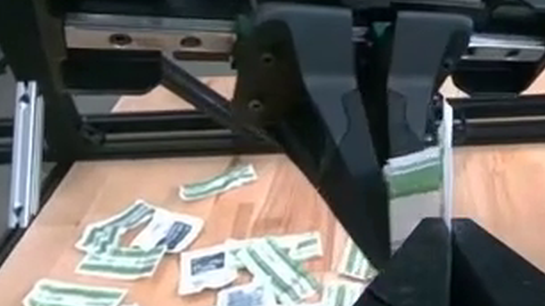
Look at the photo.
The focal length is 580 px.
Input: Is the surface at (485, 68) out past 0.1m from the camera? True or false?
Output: true
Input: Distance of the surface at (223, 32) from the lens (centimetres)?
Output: The camera is 19.1cm from the surface at (223, 32).
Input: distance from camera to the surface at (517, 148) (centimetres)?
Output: I'd say 61.0cm.
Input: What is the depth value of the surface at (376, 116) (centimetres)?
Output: It's 18.5cm away.
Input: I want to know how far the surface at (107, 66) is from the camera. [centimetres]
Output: The surface at (107, 66) sits about 20.4cm away.
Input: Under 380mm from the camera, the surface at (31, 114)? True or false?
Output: false
